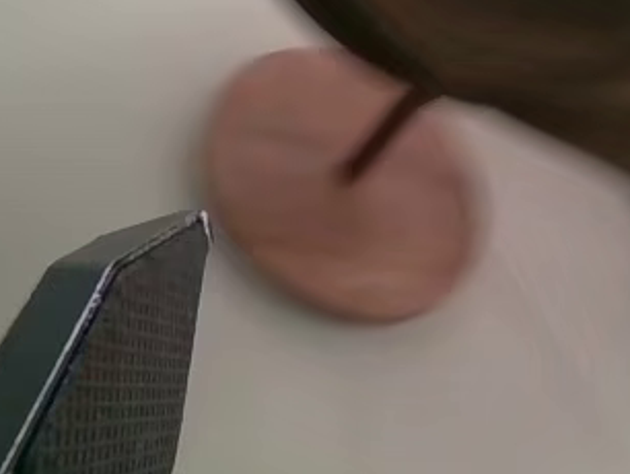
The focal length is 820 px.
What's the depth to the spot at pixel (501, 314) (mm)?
385 mm
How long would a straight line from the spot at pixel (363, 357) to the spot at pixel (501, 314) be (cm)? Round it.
8 cm
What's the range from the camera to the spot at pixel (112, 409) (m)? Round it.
0.07 m
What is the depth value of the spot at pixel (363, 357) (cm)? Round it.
34 cm
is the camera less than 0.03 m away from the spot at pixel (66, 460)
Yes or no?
no
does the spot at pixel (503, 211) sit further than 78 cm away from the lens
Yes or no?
no
